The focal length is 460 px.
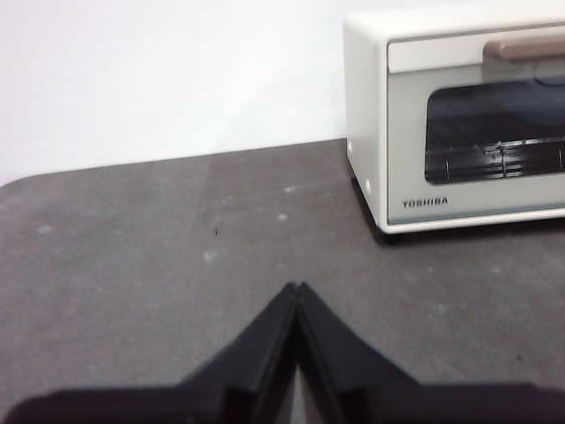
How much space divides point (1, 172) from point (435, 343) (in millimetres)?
696

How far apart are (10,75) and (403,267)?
61.3 cm

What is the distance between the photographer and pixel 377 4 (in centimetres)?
65.9

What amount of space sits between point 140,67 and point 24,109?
0.606 ft

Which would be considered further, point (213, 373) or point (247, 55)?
point (247, 55)

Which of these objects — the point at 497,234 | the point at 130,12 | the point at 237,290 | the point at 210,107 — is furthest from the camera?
the point at 210,107

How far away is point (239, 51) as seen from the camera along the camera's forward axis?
2.218ft

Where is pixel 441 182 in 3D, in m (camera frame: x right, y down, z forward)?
(0.142, -0.027, 0.404)

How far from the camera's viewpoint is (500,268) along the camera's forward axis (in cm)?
39.7

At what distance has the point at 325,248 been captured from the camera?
456mm

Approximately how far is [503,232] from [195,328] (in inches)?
12.03

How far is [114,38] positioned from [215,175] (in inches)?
9.43

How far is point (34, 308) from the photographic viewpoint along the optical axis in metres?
0.420

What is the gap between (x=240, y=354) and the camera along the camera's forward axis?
90mm

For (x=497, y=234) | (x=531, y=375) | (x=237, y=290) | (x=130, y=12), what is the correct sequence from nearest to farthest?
(x=531, y=375) < (x=237, y=290) < (x=497, y=234) < (x=130, y=12)

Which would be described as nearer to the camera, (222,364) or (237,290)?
(222,364)

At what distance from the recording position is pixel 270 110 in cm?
71.8

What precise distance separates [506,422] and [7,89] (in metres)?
0.783

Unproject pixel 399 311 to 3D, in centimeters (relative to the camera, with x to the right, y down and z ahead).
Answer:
(9.3, 7.9, 36.3)

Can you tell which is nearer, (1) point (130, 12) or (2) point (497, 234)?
(2) point (497, 234)

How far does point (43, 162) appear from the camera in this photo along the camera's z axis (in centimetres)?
72.9

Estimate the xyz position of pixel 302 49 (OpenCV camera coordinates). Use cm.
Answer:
(2.9, -24.2, 68.0)

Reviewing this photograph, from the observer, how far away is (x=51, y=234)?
1.798 ft
